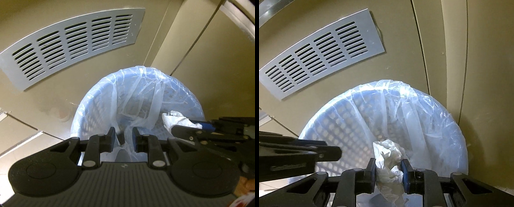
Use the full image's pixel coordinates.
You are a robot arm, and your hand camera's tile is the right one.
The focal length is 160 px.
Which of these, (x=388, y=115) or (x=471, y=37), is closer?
(x=471, y=37)

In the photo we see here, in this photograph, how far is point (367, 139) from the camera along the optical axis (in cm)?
31.3

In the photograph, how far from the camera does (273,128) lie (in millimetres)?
345

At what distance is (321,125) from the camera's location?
25.4cm

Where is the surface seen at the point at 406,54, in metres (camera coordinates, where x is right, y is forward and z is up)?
(0.033, 0.270, 0.083)

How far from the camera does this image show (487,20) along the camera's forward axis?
0.12m

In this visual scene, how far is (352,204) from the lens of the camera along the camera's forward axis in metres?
0.06

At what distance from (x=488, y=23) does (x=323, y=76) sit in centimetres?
25.5

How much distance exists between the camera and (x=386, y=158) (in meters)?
0.12

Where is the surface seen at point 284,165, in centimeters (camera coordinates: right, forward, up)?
(-7.4, 9.5, -4.2)

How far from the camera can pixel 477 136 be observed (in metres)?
0.24

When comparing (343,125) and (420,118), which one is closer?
(420,118)

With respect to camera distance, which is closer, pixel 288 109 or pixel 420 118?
pixel 420 118

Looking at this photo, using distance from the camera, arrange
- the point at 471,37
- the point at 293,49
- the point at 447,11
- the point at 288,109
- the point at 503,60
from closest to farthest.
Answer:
the point at 503,60 < the point at 471,37 < the point at 447,11 < the point at 293,49 < the point at 288,109

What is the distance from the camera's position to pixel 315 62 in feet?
0.81

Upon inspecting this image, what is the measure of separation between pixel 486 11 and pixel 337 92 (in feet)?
0.90

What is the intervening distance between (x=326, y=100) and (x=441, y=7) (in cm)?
26.6

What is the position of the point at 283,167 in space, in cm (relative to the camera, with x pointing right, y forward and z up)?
(-7.4, 9.4, -4.3)

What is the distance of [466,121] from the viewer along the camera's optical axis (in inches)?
11.04

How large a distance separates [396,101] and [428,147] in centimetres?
8.7

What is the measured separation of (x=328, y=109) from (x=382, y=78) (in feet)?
0.37

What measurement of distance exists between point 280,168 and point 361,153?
0.24 m

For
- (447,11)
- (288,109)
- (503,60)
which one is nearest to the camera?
(503,60)
